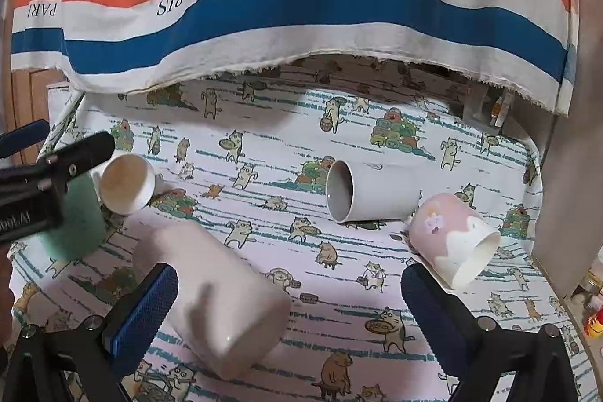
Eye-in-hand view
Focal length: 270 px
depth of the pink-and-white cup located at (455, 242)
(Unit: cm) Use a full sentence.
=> In this image, the depth of the pink-and-white cup located at (455, 242) is roughly 23.3 centimetres.
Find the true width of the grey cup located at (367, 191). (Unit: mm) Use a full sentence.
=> The grey cup located at (367, 191) has a width of 71 millimetres.
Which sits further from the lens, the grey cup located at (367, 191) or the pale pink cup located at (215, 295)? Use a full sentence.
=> Looking at the pale pink cup located at (215, 295) and the grey cup located at (367, 191), the one further back is the grey cup.
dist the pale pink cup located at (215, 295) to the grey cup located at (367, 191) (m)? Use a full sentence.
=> As the crow flies, the pale pink cup located at (215, 295) to the grey cup located at (367, 191) is 0.220 metres.
